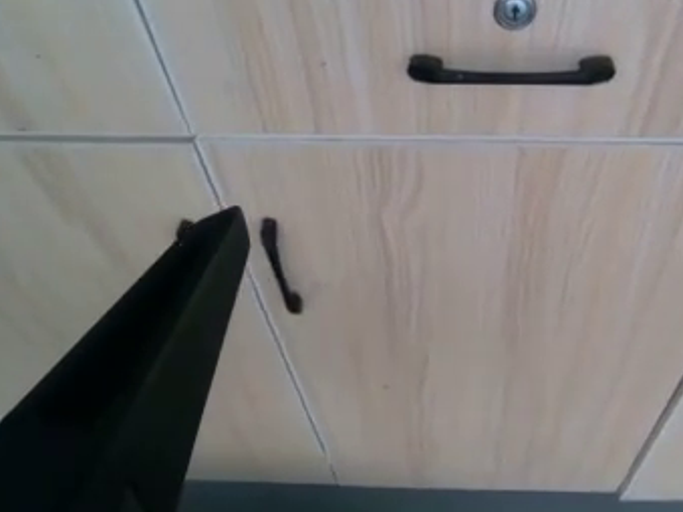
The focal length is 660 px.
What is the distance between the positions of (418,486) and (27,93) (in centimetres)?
93.4

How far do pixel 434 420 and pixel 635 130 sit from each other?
23.20 inches

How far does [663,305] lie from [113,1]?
55.2cm

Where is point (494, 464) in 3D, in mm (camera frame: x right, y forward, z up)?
(255, 1072, -347)

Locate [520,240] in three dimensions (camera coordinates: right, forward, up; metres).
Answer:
(0.165, 0.590, 0.013)

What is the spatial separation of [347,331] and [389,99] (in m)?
0.358

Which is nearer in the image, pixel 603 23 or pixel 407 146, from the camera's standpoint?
pixel 603 23

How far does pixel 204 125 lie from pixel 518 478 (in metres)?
0.807

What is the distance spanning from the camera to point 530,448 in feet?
3.244

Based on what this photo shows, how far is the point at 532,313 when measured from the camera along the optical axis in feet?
2.267

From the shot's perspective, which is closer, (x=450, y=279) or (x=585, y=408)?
(x=450, y=279)

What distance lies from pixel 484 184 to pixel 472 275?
0.434 feet

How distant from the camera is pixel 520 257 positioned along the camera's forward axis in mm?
608

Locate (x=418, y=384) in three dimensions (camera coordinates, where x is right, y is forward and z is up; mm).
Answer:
(103, 868, -169)

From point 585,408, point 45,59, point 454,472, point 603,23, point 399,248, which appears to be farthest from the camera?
point 454,472

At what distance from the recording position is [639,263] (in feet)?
1.913

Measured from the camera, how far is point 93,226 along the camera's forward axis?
645 millimetres

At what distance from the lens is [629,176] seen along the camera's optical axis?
0.498 m

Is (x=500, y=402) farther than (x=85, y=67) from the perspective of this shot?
Yes

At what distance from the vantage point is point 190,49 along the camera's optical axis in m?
0.453

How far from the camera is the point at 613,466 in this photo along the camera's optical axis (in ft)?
3.112

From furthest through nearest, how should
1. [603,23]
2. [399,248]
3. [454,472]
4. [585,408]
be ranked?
1. [454,472]
2. [585,408]
3. [399,248]
4. [603,23]

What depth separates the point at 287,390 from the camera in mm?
884
